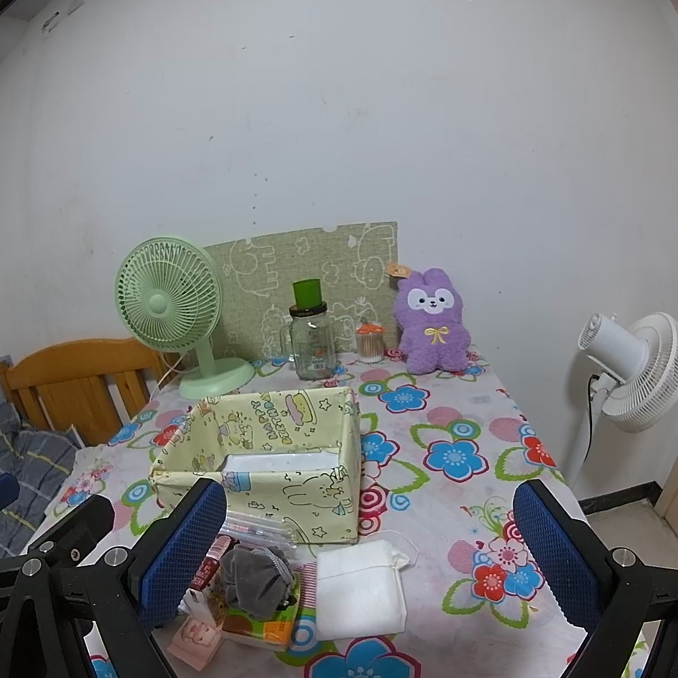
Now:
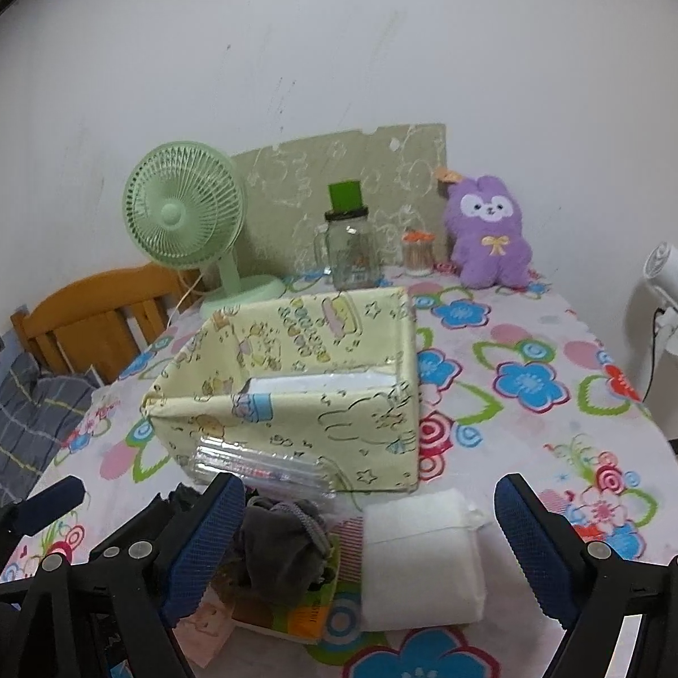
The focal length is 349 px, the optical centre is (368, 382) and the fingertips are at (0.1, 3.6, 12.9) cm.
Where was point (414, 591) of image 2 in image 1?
[353, 610]
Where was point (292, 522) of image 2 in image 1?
[265, 559]
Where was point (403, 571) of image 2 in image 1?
[345, 597]
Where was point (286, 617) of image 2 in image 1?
[262, 628]
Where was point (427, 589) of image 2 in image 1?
[362, 608]
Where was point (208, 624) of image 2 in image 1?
[203, 638]
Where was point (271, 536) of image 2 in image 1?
[251, 568]
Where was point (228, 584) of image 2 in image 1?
[220, 606]
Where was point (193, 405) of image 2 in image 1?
[193, 478]
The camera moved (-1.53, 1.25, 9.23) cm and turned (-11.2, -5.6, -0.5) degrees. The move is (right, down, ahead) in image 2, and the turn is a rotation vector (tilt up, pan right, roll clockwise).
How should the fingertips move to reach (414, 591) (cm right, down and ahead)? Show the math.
Same point in image 1: (353, 610)
Lens distortion: too large to triangulate
Depth by eye ~ 17.0 cm
Right of the camera ~ 2.5 cm
Down from the camera ~ 11.8 cm
Offset = (right, down, depth) - fingertips = (2.5, 11.8, 17.0) - (0.1, 3.6, 12.9) = (2.4, 8.2, 4.1) cm
Between the fingers? no
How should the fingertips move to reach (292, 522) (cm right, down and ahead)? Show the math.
Same point in image 1: (265, 559)
Lens distortion: too large to triangulate
Depth by eye ~ 17.1 cm
Right of the camera ~ -4.0 cm
Down from the camera ~ 7.4 cm
Offset = (right, down, depth) - fingertips = (-4.0, 7.4, 17.1) - (0.1, 3.6, 12.9) = (-4.1, 3.8, 4.2) cm
Between the fingers? no
